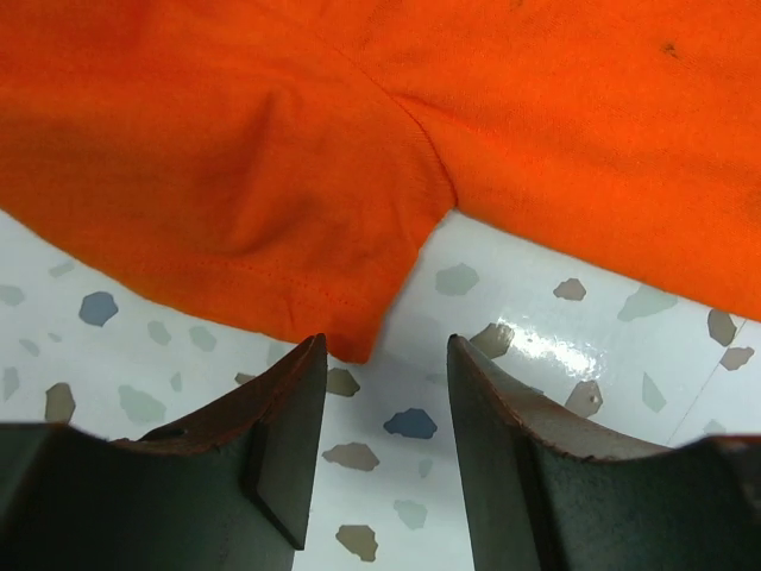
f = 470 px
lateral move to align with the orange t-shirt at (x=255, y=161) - 40 mm left.
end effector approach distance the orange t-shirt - 39 mm.
